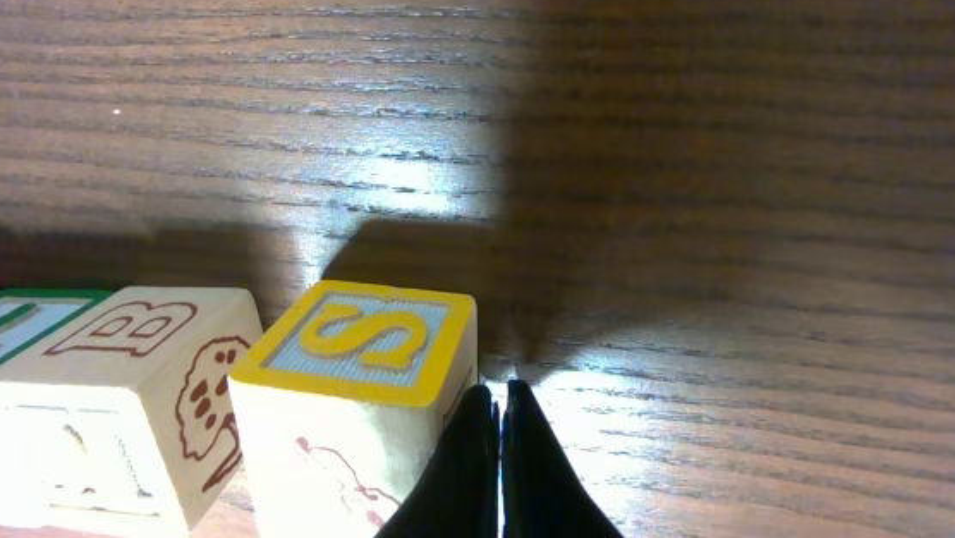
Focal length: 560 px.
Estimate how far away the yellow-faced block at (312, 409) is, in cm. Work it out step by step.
Real size ≈ 3.1 cm
Opposite edges: (236, 409), (452, 409)
Size in pixels = 452 − 236 = 216 px
Distance = focal length × real size / size in pixels = 560 × 3.1 / 216 = 8.0 cm
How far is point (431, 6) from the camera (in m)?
0.080
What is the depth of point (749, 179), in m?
0.082
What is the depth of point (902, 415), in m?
0.091
